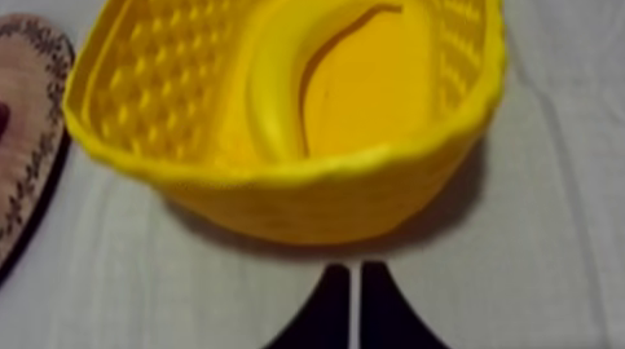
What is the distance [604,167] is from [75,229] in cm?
32.1

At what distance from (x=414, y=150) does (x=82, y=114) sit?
14.2 centimetres

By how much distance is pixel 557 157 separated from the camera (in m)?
0.26

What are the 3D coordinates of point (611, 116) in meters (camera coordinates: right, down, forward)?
(0.180, -0.036, 0.265)

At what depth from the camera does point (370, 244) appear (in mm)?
255

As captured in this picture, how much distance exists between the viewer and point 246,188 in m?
0.17

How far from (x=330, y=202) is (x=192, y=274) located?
0.390ft

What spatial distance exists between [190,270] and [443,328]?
0.14 meters

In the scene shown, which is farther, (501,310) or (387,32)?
(387,32)

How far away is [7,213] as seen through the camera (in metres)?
0.30

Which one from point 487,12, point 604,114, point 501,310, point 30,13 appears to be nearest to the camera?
point 487,12

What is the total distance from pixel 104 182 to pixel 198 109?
82mm

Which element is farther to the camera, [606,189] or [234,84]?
[234,84]

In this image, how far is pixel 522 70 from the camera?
29.1 cm

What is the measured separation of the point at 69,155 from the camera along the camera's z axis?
1.057 ft

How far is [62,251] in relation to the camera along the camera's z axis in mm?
287

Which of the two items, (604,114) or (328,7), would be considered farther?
(328,7)

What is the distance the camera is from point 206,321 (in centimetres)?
25.1

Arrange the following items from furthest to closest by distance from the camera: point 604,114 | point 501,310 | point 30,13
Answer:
point 30,13 > point 604,114 > point 501,310

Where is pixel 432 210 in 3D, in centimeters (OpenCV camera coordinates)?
(6.3, 1.9, 25.9)

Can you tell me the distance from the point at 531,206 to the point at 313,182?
14.5 cm

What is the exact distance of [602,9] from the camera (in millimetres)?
305

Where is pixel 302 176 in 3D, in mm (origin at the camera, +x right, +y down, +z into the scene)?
(-3, 1, 160)
